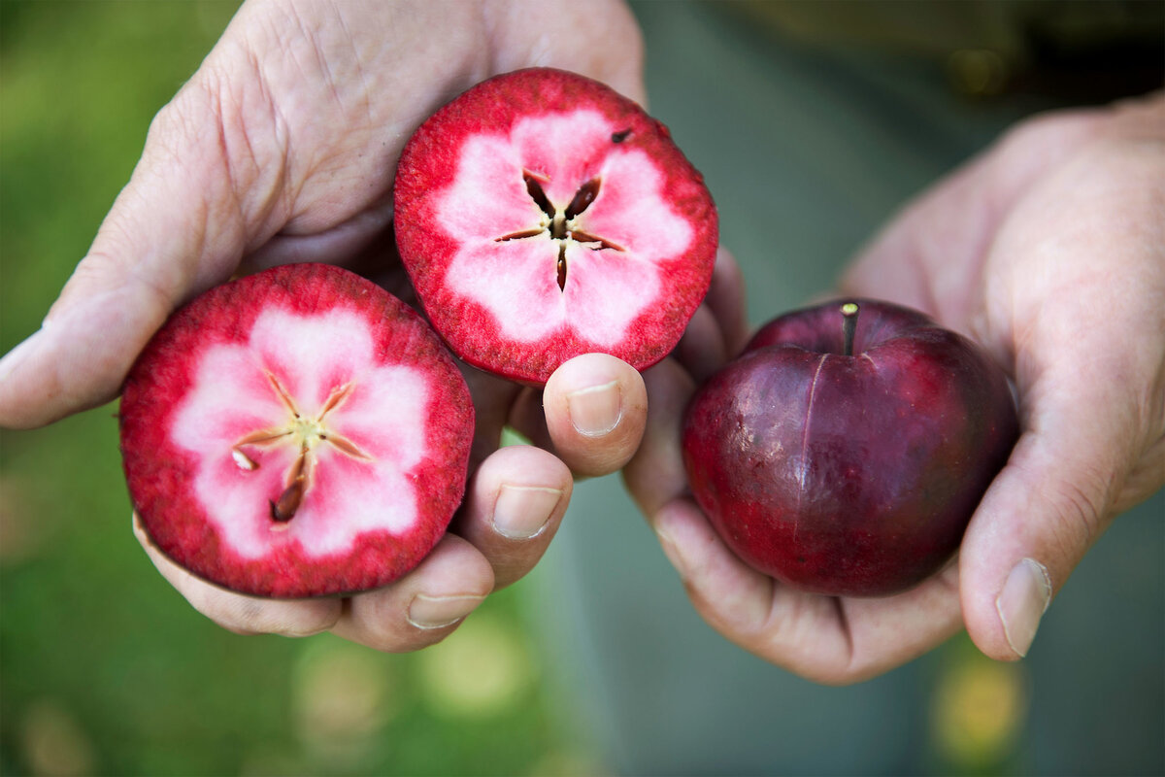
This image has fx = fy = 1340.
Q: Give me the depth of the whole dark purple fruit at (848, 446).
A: 26.0 centimetres
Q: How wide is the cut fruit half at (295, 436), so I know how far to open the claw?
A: 6.9 centimetres
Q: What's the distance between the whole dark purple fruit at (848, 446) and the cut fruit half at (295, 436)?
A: 11.1 centimetres
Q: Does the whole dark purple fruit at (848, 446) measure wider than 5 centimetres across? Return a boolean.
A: true
